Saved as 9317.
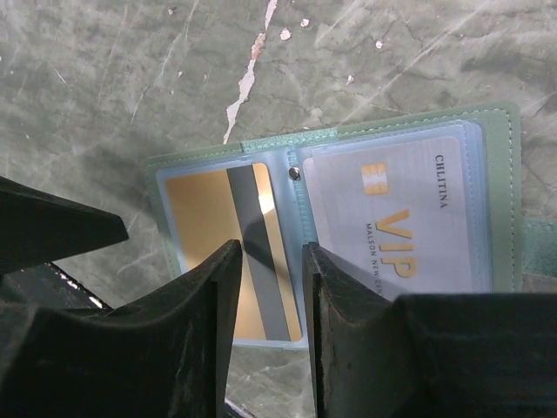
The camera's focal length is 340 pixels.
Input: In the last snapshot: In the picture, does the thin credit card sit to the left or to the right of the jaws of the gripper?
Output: right
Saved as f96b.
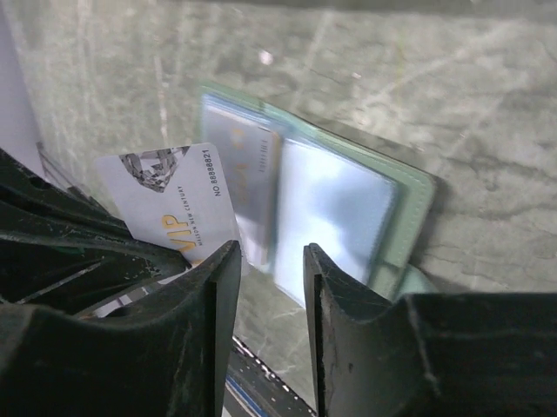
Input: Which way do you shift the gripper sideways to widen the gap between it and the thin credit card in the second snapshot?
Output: right
